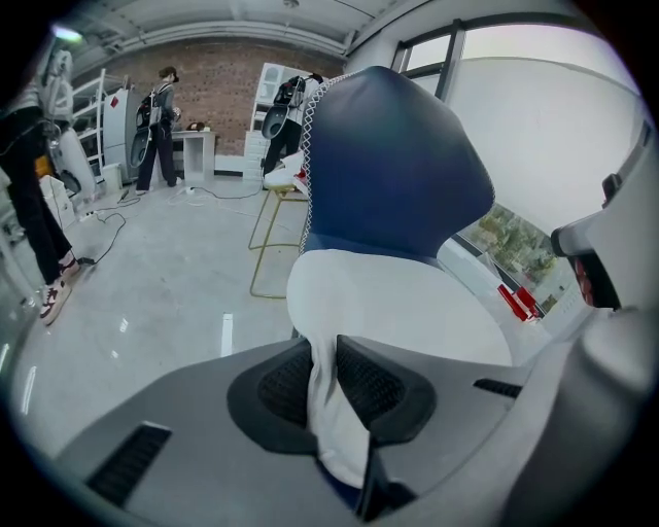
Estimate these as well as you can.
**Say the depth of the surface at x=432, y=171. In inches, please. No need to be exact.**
10 in.

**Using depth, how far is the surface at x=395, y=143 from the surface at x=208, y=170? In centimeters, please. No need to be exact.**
306 cm.

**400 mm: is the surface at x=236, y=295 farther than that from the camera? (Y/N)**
Y.

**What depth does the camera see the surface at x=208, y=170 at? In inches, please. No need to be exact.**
79 in.

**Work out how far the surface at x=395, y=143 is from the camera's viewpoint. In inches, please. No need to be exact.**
8 in.

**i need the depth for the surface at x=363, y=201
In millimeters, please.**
272 mm.

